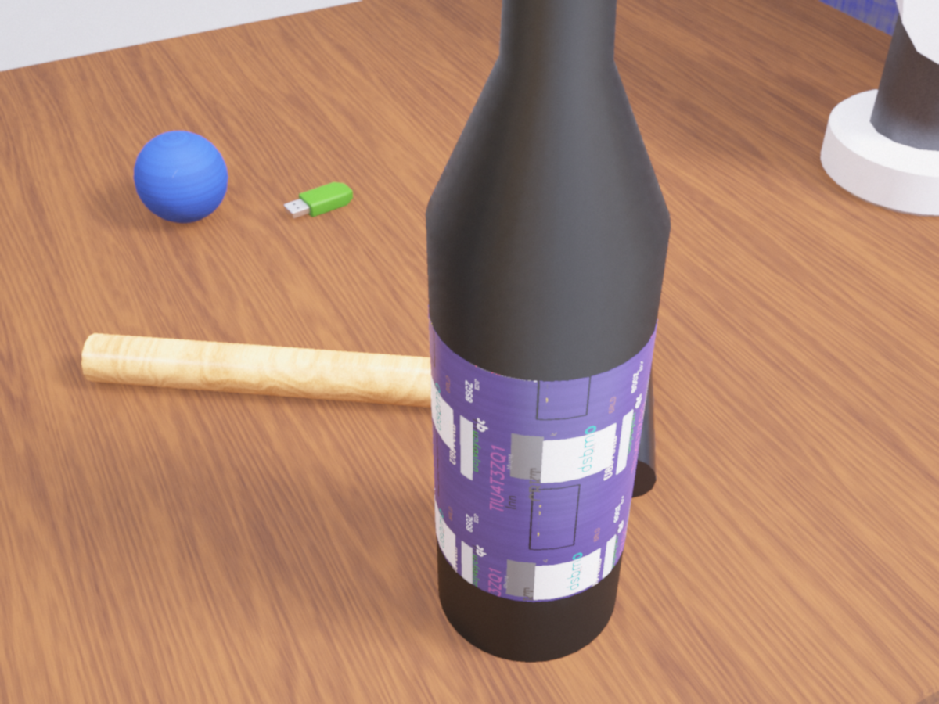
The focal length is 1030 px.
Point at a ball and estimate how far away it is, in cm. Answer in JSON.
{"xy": [181, 177], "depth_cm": 61.8}
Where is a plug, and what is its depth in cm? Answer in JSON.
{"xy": [320, 200], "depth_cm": 65.8}
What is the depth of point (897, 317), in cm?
58.1
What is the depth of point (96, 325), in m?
0.58
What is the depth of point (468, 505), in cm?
36.5
